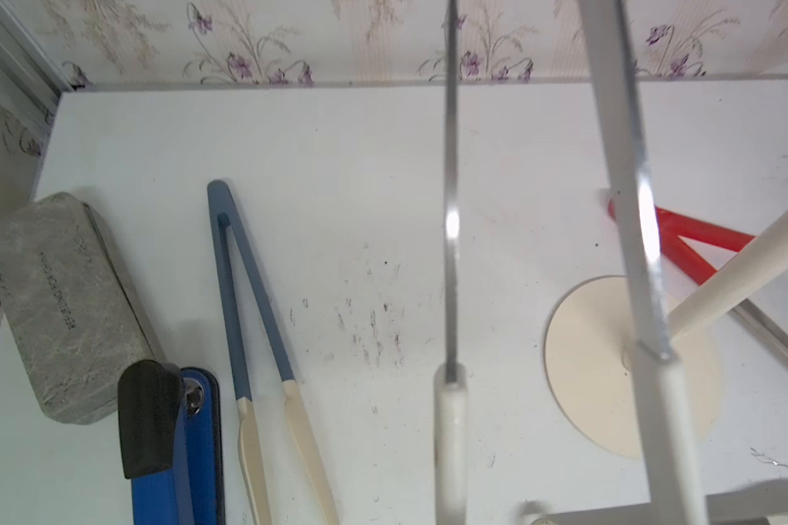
What's your best estimate of how long the grey pouch @ (x=78, y=322) is? Tell me briefly. -> Based on the photo, the length of the grey pouch @ (x=78, y=322) is estimated at 16.4 centimeters.
Along the viewing direction, how far away is the grey pouch @ (x=78, y=322)? Tell me briefly. -> The grey pouch @ (x=78, y=322) sits 28.7 centimeters from the camera.
